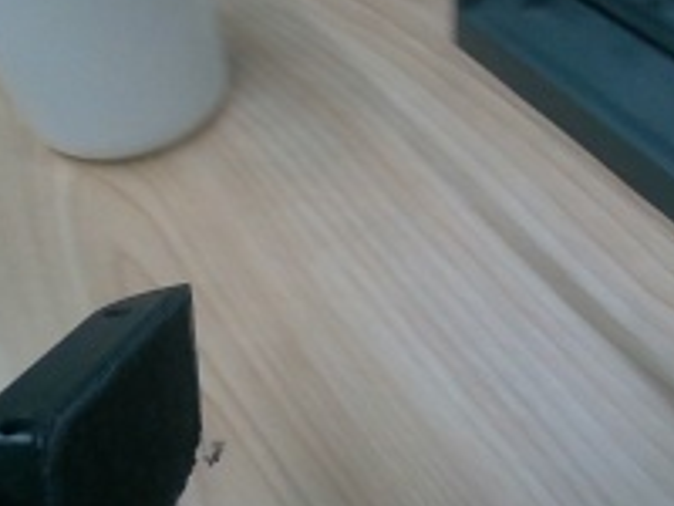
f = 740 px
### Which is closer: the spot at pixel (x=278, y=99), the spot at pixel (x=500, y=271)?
the spot at pixel (x=500, y=271)

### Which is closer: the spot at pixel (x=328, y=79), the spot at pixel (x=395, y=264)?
the spot at pixel (x=395, y=264)

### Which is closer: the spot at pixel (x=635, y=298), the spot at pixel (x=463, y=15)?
the spot at pixel (x=635, y=298)

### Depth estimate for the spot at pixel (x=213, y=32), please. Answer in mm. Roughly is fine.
about 231 millimetres

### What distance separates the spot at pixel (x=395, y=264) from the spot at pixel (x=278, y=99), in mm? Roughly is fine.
about 82 millimetres

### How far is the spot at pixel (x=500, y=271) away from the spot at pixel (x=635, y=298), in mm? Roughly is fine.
about 34 millimetres

